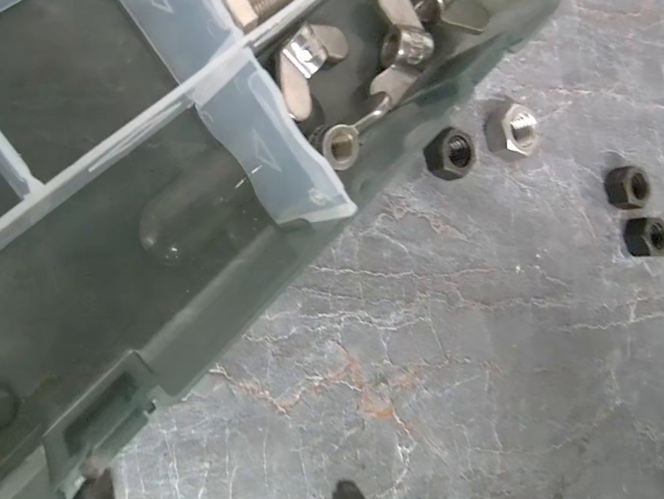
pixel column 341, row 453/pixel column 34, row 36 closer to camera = pixel column 34, row 36
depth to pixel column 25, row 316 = 16.0 centimeters
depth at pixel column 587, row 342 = 31.4 centimeters
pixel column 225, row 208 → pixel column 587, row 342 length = 21.5 centimeters
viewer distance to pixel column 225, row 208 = 20.2 centimeters
